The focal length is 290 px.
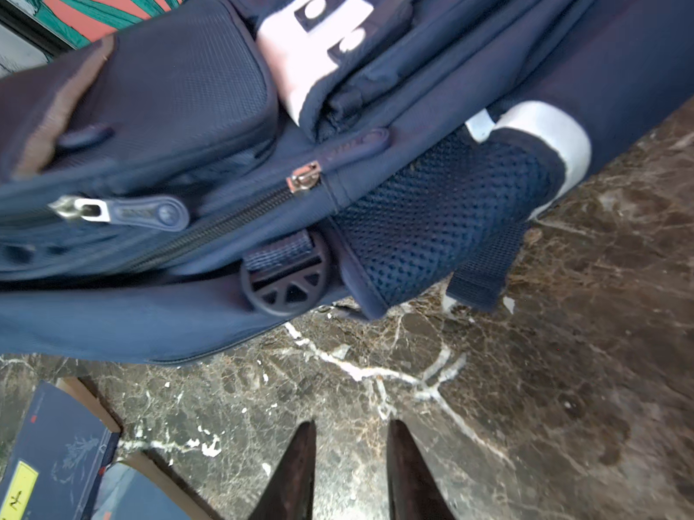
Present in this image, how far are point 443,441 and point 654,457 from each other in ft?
0.271

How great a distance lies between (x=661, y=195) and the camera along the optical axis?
0.440 feet

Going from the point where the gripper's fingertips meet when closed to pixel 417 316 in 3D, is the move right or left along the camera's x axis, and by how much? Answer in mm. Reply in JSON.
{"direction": "right", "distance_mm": 43}

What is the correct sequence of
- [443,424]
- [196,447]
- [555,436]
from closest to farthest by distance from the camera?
[555,436] → [443,424] → [196,447]

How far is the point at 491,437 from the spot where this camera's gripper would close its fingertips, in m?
0.090

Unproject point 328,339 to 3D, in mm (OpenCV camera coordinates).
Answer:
(-13, 51, 197)

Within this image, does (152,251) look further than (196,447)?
No

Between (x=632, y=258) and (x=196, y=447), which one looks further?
(x=196, y=447)

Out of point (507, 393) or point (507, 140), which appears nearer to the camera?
point (507, 140)

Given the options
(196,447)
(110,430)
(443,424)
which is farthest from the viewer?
(110,430)

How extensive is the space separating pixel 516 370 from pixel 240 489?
196mm

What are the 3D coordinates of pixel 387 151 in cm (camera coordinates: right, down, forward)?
(1.5, -3.6, 10.5)

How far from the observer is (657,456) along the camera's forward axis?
0.113 m

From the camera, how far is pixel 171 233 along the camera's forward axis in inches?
4.11

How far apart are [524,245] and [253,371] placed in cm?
19.8

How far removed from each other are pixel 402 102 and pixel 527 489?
0.541 feet

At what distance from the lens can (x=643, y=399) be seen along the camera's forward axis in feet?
0.391

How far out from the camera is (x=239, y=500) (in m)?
0.198

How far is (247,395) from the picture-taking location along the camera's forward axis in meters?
0.218

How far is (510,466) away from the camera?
0.437 ft

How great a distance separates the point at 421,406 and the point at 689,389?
0.109 meters

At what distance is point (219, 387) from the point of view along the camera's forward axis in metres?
0.233

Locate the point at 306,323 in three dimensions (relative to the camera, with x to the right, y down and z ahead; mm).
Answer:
(-29, 44, 209)

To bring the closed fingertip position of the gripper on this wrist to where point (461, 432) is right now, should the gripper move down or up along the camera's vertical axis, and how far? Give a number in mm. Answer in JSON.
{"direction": "down", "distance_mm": 30}

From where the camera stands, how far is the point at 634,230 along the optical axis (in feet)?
0.444

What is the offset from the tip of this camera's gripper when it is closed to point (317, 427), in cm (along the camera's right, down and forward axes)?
(-1.8, 4.7, 9.1)

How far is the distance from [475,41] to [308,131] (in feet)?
0.230
